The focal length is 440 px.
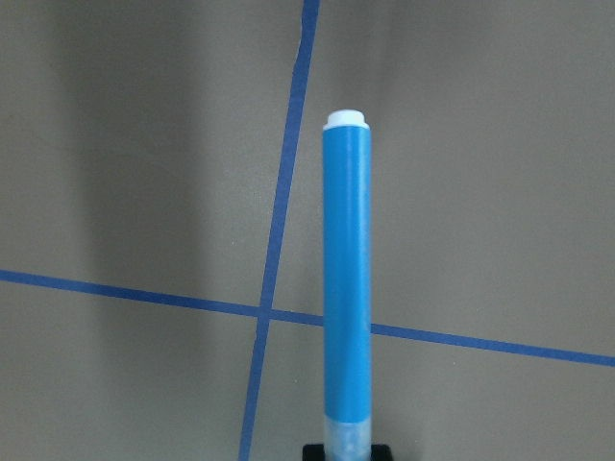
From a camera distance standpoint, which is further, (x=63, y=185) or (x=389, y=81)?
(x=63, y=185)

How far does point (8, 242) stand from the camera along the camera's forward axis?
0.338 metres

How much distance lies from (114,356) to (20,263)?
0.107 metres

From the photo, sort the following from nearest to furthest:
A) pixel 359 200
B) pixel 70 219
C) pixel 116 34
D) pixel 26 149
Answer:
pixel 359 200, pixel 116 34, pixel 26 149, pixel 70 219

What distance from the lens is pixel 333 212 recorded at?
12.3cm

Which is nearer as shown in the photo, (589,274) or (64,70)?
(64,70)

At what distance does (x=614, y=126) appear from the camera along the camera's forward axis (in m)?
0.297

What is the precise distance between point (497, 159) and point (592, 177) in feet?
0.230

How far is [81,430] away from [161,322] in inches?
6.08

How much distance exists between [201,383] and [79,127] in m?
0.233

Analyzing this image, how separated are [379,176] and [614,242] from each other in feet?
0.613

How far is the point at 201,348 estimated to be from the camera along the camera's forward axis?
37.6 centimetres

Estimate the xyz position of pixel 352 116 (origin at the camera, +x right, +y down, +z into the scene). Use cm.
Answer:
(1.2, -3.1, 12.1)

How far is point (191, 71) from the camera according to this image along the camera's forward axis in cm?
28.7

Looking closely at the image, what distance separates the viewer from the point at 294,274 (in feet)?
1.135

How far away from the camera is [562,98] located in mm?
291

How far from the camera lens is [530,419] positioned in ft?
1.322

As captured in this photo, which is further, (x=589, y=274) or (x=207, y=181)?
(x=589, y=274)

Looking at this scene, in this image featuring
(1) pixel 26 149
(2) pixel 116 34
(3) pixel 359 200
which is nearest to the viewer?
(3) pixel 359 200

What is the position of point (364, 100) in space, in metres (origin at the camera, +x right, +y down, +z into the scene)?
(0.038, -0.085, 0.293)

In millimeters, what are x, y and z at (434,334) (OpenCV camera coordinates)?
(105, 88, 366)

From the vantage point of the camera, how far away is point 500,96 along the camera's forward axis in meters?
0.291

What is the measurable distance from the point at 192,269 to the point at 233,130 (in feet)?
0.377
